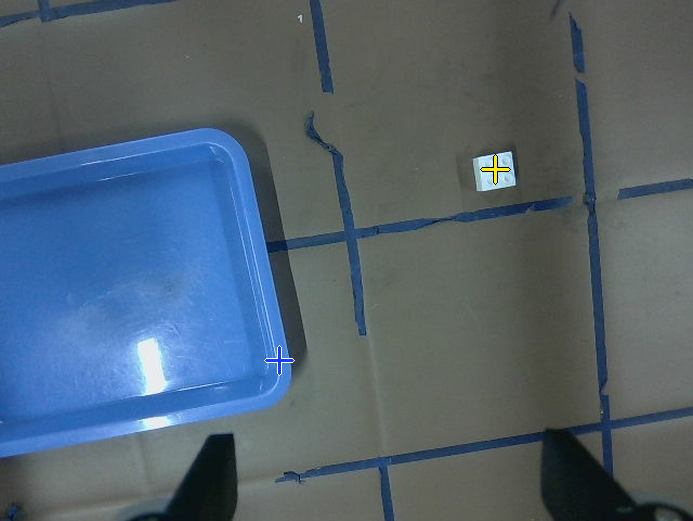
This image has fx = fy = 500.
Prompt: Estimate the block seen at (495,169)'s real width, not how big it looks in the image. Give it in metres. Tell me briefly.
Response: I'd estimate 0.039 m.

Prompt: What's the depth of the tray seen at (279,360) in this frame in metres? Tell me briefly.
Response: It's 0.473 m away.

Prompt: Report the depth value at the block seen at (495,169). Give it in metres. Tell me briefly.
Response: Roughly 0.464 m.

